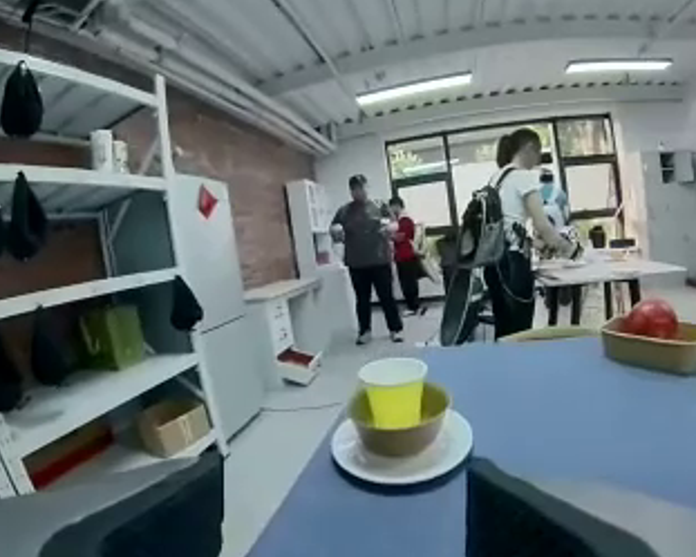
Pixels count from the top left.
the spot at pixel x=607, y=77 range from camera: 3598 mm
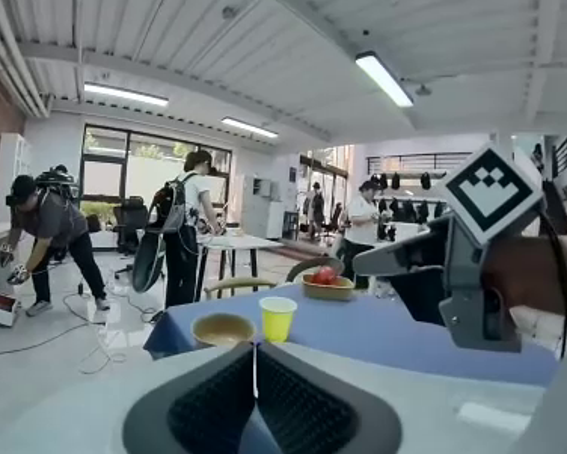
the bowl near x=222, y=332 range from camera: 410 mm
